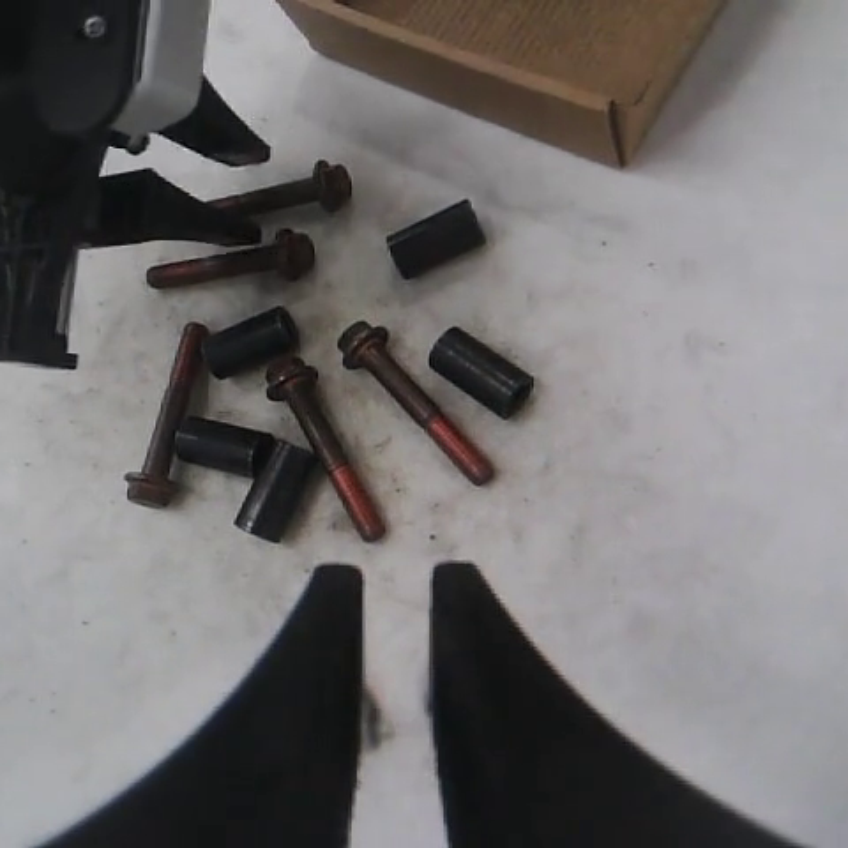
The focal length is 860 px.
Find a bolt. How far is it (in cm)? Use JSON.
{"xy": [363, 343], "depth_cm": 30.9}
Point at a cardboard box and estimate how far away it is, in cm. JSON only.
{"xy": [476, 57], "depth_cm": 30.5}
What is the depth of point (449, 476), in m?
0.300
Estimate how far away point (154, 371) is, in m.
0.350
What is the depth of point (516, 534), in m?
0.287
